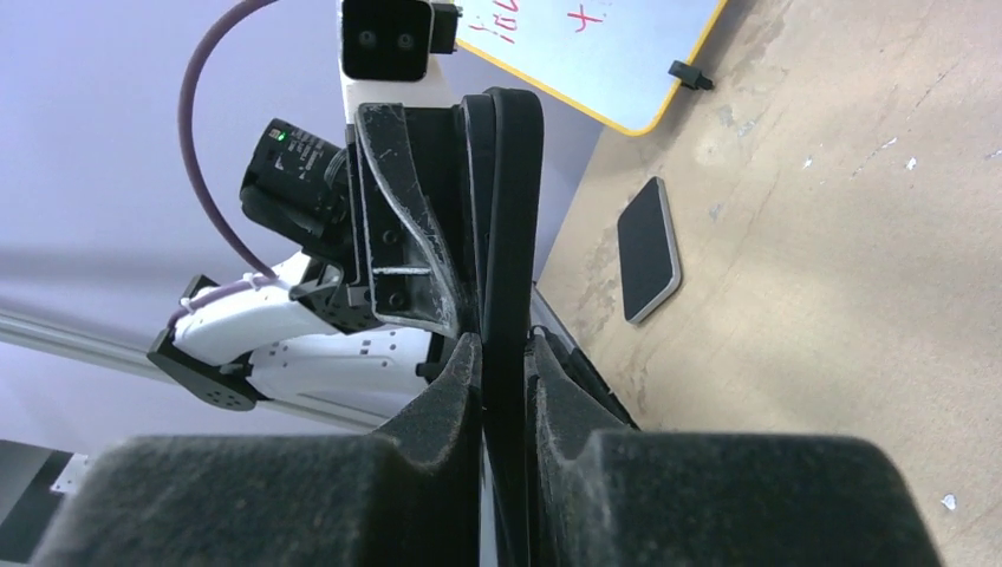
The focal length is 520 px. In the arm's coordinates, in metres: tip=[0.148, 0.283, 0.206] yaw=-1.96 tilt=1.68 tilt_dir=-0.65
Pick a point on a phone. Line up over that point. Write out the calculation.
Phone: at (649, 248)
Going straight down, the gripper lands at: (970, 499)
Error right in the image: about -0.074 m
Error up in the image: about 0.291 m
Image right, in the arm's axes = (cos(yaw), sin(yaw)) = (cos(-1.96), sin(-1.96)) = (-0.379, -0.925)
Image up, in the arm's axes = (-sin(yaw), cos(yaw)) = (0.925, -0.379)
Move = error right * image right + error up * image up = -0.074 * (-0.379, -0.925) + 0.291 * (0.925, -0.379) = (0.297, -0.042) m
New position = tip + move = (0.148, 0.283) + (0.297, -0.042) = (0.445, 0.241) m
Length of the move = sqrt(0.297^2 + (-0.042)^2) = 0.300 m
Lined up already (within 0.02 m)? 0.300 >= 0.02, so no
